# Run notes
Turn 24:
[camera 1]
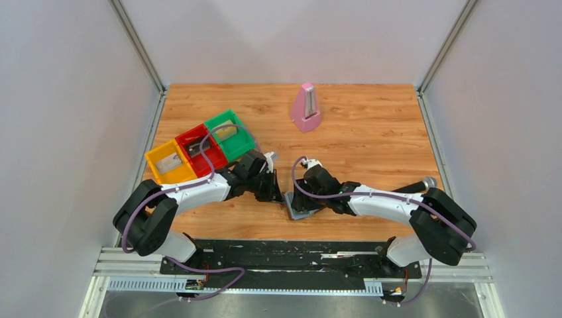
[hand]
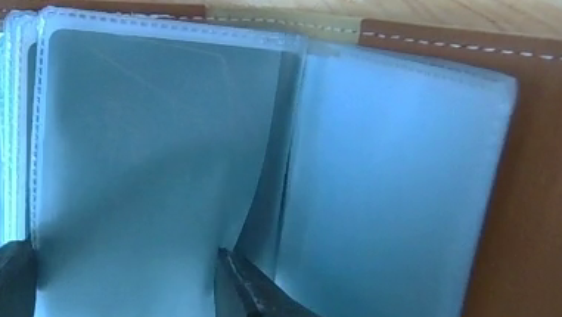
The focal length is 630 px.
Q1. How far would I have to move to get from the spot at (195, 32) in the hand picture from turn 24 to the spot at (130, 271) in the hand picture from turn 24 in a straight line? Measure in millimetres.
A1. 56

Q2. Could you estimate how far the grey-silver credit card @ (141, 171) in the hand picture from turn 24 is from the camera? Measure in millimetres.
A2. 135

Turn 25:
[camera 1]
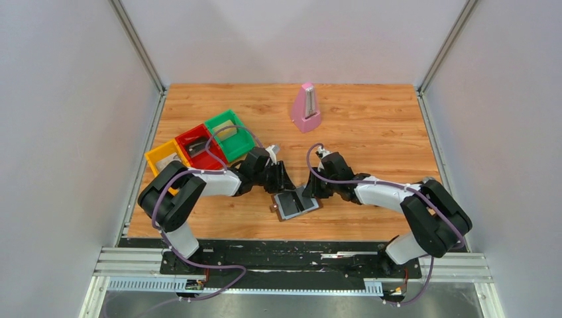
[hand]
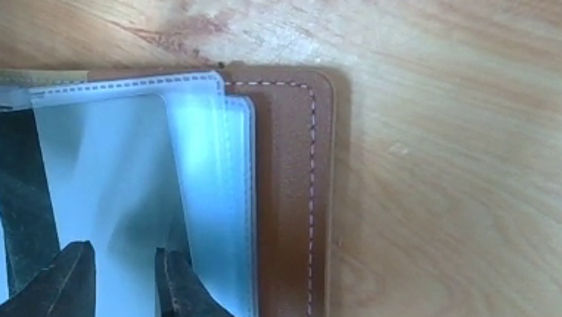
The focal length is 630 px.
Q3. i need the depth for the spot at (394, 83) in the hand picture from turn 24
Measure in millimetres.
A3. 128

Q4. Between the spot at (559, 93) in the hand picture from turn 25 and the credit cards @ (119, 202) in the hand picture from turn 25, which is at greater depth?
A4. credit cards @ (119, 202) in the hand picture from turn 25

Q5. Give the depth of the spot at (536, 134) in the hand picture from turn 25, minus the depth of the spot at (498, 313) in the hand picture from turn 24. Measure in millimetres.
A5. -27

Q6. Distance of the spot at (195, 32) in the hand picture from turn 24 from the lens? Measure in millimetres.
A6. 131

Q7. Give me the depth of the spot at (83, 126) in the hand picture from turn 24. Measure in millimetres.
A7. 130

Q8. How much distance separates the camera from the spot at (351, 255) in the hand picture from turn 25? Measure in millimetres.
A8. 141

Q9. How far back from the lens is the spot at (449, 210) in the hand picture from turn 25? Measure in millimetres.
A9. 132

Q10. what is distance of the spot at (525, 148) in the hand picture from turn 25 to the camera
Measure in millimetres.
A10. 125

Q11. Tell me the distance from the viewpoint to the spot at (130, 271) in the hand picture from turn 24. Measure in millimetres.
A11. 141

